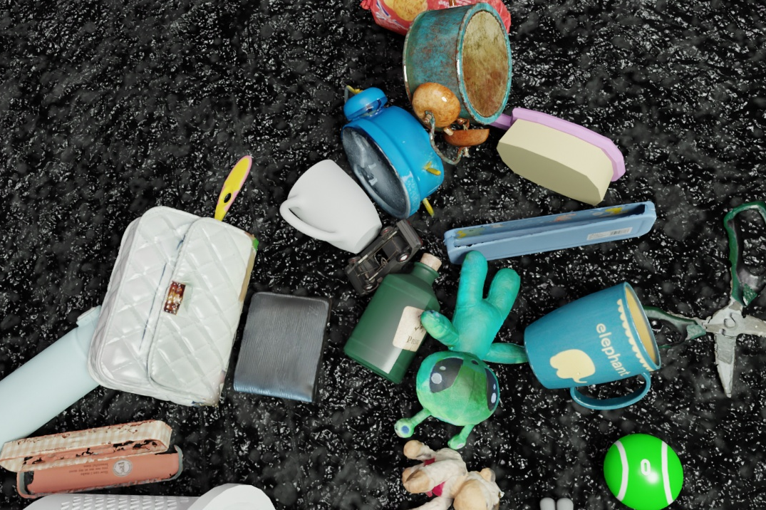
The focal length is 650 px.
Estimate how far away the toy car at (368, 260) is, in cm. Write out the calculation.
Edges: (352, 286), (414, 229)
True span ≈ 8.9 cm
Apparent span = √((414 − 352)² + (286 − 229)²) = 84 px
Distance from the camera = focal length × true span / apparent span = 650 × 8.9 / 84 = 68.9 cm
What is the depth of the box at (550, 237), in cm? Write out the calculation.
Edges: (446, 247), (655, 218)
True span ≈ 21.5 cm
Apparent span = √((655 − 446)² + (247 − 218)²) = 211 px
Distance from the camera = focal length × true span / apparent span = 650 × 21.5 / 211 = 66.2 cm
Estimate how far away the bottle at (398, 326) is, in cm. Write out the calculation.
Edges: (434, 255), (369, 369)
True span ≈ 13.3 cm
Apparent span = √((434 − 369)² + (369 − 255)²) = 131 px
Distance from the camera = focal length × true span / apparent span = 650 × 13.3 / 131 = 66.0 cm
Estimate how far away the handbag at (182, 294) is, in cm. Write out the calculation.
Edges: (193, 214), (147, 396)
True span ≈ 19.6 cm
Apparent span = √((193 − 147)² + (396 − 214)²) = 188 px
Distance from the camera = focal length × true span / apparent span = 650 × 19.6 / 188 = 67.8 cm
